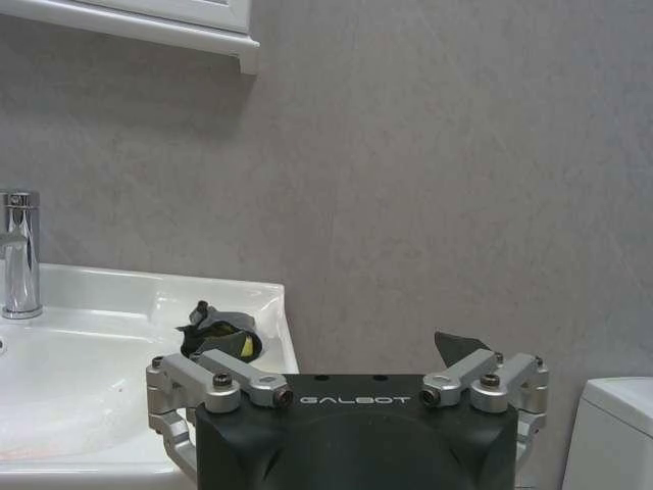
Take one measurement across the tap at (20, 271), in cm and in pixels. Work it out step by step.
Physical size ≈ 19.5 cm
Opposite edges: (19, 190), (21, 318)
Size in pixels = √((21 − 19)² + (318 − 190)²) = 128 px
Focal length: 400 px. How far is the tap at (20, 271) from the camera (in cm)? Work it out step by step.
Distance from the camera = focal length × physical size ÷ size in pixels = 400 × 19.5 ÷ 128 = 60.9 cm
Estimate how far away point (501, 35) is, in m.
0.766
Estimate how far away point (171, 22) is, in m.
0.564
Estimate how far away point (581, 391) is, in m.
0.884
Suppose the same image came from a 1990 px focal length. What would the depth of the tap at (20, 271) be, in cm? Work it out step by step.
Distance from the camera = focal length × physical size ÷ size in pixels = 1990 × 19.5 ÷ 128 = 303.2 cm
